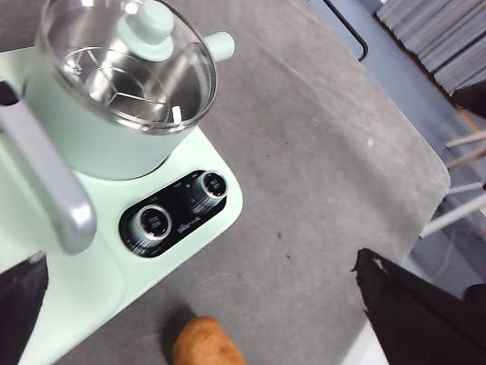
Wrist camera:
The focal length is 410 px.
Question: In what sideways direction, relative to this photo, does the knob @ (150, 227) have to be moved to line up with the gripper?
Answer: right

Question: Which side should the gripper move toward to decrease its distance from the lid?
Answer: left

Question: Horizontally in the image, is the orange-brown potato on the left or the right of the lid?
Answer: right

Question: Image-space vertical direction of the lid relative to the knob: up or down?
Answer: up

Question: The orange-brown potato is the goal: which vertical direction on screen gets the lid there?
Answer: down

Question: Does 0.3 meters of forward motion overshoot the orange-brown potato, in terms of where the gripper's fingertips end up? (Y/N)
Answer: Y.

